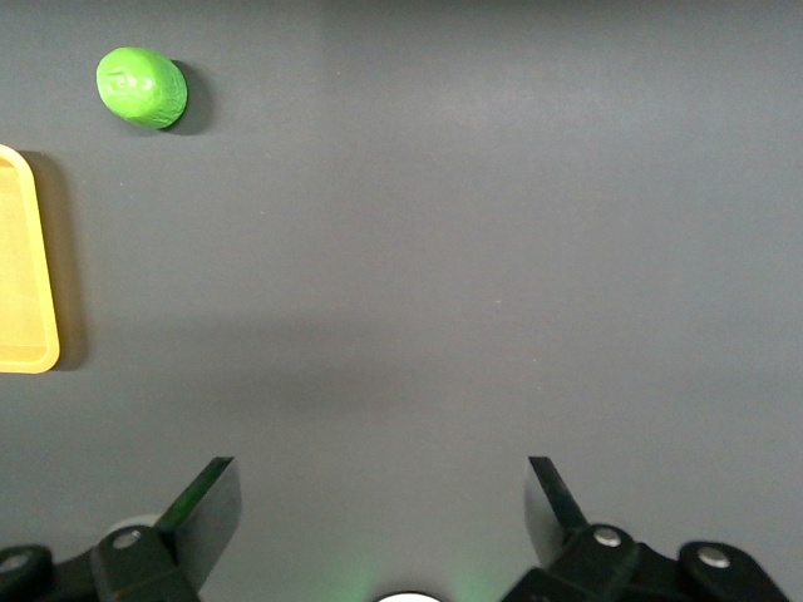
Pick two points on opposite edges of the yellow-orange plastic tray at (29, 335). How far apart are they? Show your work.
Physical size ~ 24.5 cm
Opposite edges: (29, 167), (29, 373)
Size in the image = 373 - 167 = 206 px
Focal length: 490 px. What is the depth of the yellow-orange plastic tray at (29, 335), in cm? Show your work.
Distance from the camera = focal length * physical size / size in the image = 490 * 24.5 / 206 = 58.3 cm
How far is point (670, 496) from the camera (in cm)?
63.6
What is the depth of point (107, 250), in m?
0.57
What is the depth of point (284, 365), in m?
0.60
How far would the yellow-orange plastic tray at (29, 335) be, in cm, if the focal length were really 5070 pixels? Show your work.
Distance from the camera = focal length * physical size / size in the image = 5070 * 24.5 / 206 = 603.0 cm
